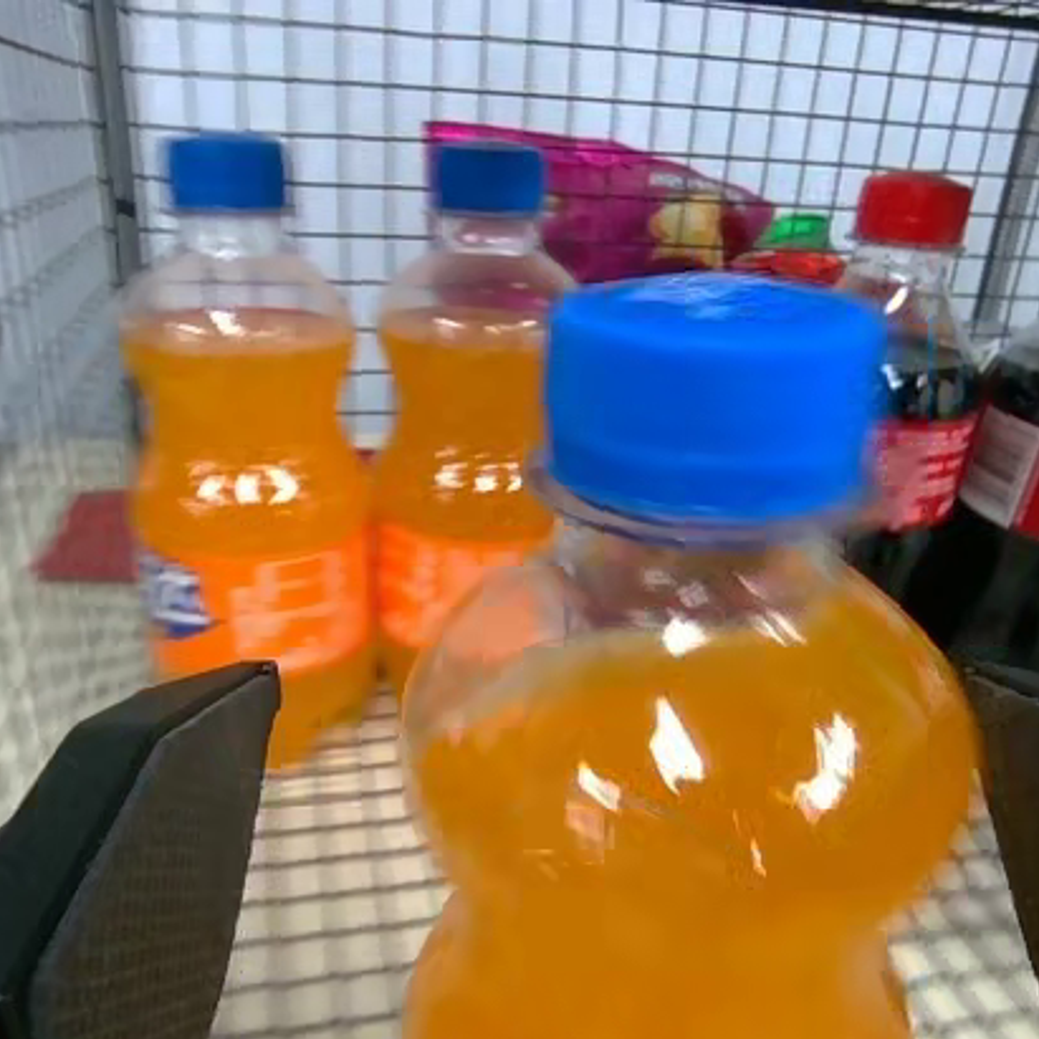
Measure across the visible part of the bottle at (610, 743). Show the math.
Physical span: about 5.7 cm
Edge pixels: (403, 743), (974, 743)
Span in pixels = 974 - 403 = 571 px
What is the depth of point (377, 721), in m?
0.310
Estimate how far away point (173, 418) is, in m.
0.250
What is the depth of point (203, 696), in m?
0.087
